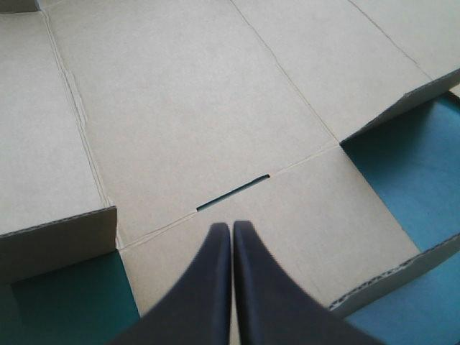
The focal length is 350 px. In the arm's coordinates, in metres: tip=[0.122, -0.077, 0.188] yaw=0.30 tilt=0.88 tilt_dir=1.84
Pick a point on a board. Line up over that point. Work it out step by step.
Board: at (179, 108)
Where the gripper would land: (226, 297)
Error right in the picture ≈ -0.033 m
Error up in the picture ≈ 0.137 m
Picture right, in the arm's axes = (cos(yaw), sin(yaw)) = (cos(0.30), sin(0.30)) = (0.955, 0.296)
Picture up, in the arm's axes = (-sin(yaw), cos(yaw)) = (-0.296, 0.955)
Move = error right * picture right + error up * picture up = -0.033 * (0.955, 0.296) + 0.137 * (-0.296, 0.955) = (-0.072, 0.121) m
Goal = tip + move = (0.122, -0.077) + (-0.072, 0.121) = (0.050, 0.044) m
Distance to move = sqrt((-0.072)^2 + 0.121^2) = 0.141 m
Lined up already (within 0.02 m)? 0.141 >= 0.02, so no
